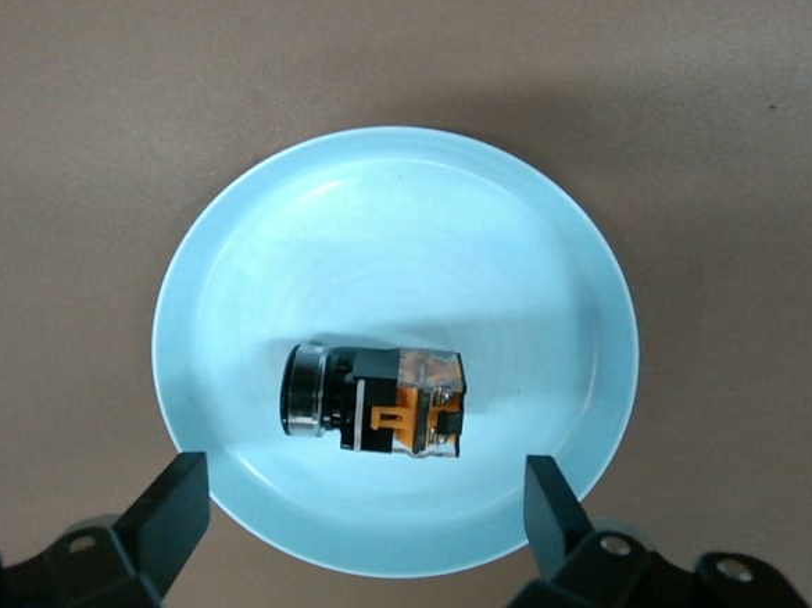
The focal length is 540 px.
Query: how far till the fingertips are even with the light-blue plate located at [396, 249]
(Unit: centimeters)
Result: 5.1 cm
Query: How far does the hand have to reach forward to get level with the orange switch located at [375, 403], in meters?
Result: 0.028 m
